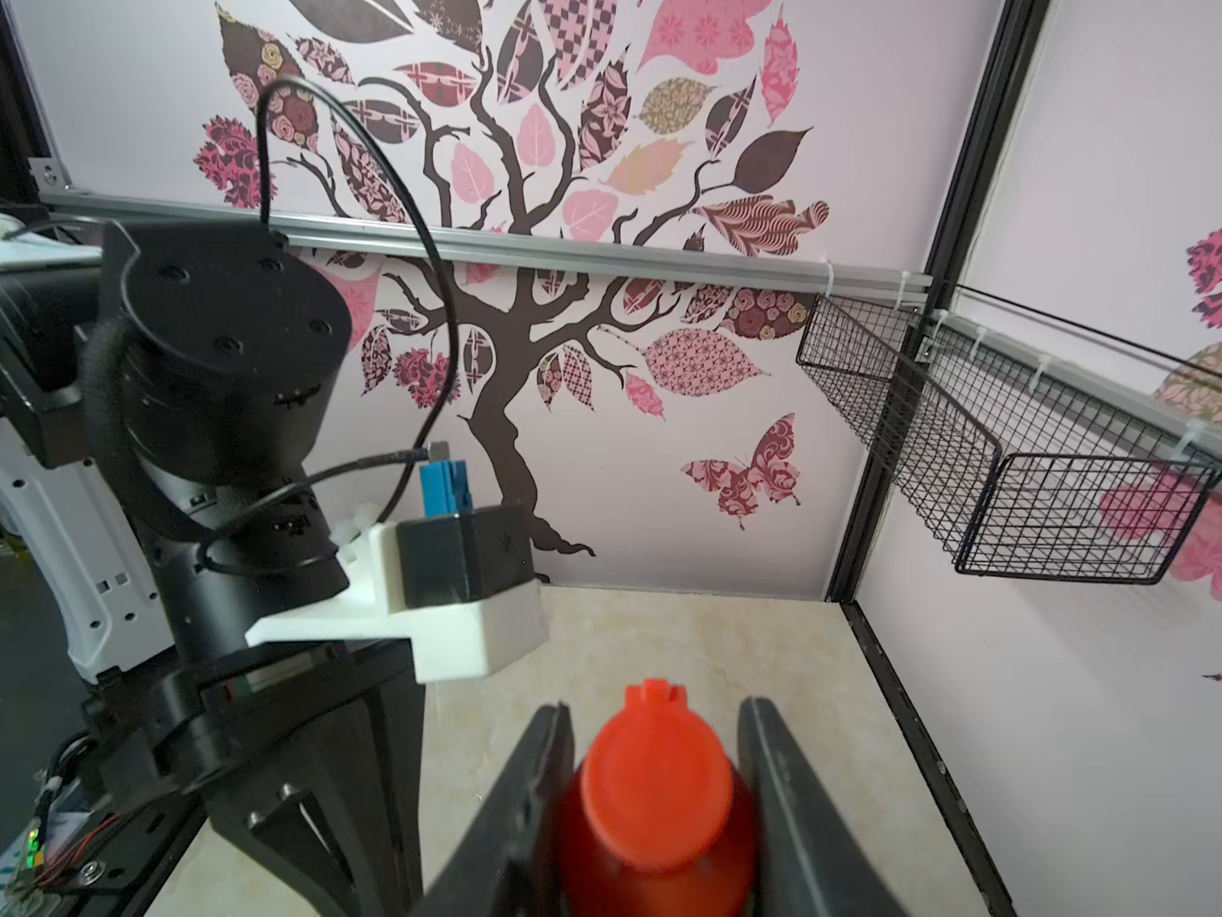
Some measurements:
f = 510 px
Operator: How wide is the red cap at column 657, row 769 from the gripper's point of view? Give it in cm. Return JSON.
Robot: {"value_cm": 2.2}
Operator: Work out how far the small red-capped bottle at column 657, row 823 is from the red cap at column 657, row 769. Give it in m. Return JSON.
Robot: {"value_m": 0.007}
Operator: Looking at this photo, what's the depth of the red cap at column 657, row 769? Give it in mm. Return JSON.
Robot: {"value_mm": 77}
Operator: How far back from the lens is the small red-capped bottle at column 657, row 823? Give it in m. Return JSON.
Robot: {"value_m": 0.072}
